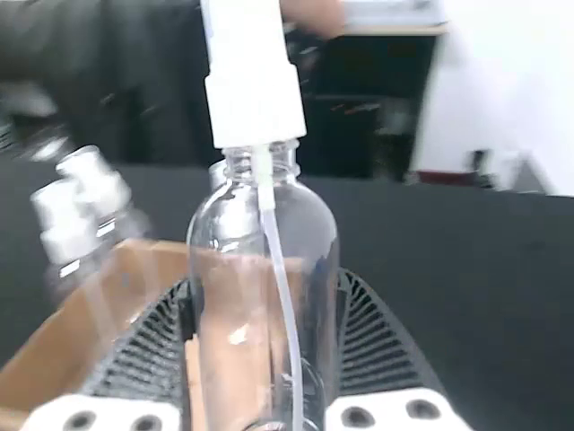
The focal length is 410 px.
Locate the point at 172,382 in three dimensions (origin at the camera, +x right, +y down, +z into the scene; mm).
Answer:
(-23, 36, 87)

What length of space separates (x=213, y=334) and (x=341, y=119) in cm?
156.4

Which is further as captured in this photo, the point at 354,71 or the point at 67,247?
the point at 354,71

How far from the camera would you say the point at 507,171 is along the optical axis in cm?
127.6

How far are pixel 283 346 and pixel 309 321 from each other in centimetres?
1.0

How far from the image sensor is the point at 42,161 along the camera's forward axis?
0.536 meters

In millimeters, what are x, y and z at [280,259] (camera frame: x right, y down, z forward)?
(0, 13, 109)

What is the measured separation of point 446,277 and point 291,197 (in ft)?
0.894

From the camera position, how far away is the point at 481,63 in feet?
4.539

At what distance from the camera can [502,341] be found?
11.33 inches

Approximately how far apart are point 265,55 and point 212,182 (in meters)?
0.371

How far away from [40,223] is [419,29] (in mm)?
1348

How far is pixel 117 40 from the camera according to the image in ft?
1.888

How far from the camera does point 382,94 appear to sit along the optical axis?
5.039ft

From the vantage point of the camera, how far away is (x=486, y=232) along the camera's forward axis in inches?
15.04

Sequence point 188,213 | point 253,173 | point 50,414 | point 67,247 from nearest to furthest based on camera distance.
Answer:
point 50,414
point 253,173
point 67,247
point 188,213

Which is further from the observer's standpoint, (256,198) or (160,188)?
(160,188)

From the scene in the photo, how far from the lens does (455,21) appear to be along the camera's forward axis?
4.765ft

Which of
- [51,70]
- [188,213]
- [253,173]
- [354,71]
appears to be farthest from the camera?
[354,71]

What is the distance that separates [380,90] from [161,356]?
156.5 cm

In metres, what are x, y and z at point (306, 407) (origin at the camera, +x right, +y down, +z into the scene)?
(0.007, 0.058, 0.122)

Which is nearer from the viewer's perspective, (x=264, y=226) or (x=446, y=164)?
(x=264, y=226)

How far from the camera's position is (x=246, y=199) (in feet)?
0.352
